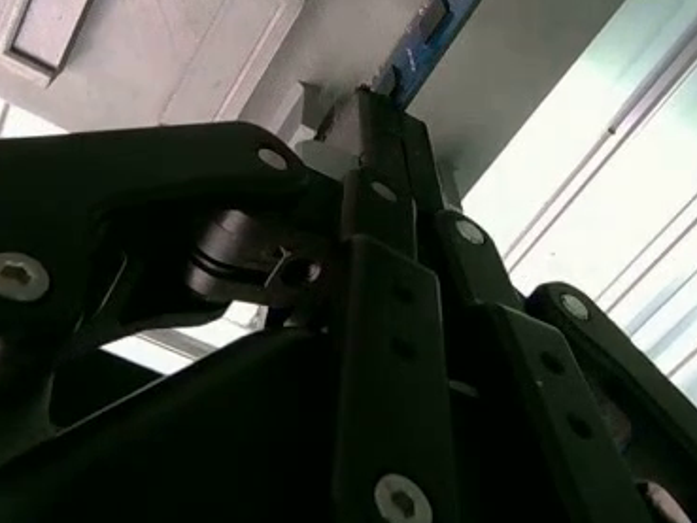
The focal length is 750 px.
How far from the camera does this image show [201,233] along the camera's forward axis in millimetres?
106

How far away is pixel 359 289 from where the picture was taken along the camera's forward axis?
9.0 centimetres

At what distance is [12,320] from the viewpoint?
0.068 m

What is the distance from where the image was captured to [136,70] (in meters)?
0.200

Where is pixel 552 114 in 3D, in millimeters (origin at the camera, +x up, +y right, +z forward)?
(43, 60, 218)

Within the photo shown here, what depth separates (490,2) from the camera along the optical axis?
19.3 cm

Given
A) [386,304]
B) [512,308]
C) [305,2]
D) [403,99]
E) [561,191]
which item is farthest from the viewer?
[561,191]

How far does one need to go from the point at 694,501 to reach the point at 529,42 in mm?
135

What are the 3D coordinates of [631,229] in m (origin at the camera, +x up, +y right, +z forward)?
(0.011, 0.091, 0.242)

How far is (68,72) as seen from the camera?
200 millimetres

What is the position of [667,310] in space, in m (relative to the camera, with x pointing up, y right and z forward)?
(-0.017, 0.110, 0.262)

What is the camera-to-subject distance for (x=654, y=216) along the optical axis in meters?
0.239

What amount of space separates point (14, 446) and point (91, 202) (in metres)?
0.029

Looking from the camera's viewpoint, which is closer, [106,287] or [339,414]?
[339,414]

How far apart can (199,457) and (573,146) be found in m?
0.183

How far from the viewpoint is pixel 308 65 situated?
0.659 feet

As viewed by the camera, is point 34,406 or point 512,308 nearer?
point 34,406

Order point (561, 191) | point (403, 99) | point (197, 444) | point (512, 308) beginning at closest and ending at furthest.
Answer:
point (197, 444) < point (512, 308) < point (403, 99) < point (561, 191)

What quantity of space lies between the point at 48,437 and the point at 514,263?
198 millimetres

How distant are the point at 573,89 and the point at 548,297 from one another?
0.113m

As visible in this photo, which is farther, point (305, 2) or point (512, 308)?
point (305, 2)

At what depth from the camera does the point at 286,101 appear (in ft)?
0.677

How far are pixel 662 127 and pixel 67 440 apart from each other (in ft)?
0.665
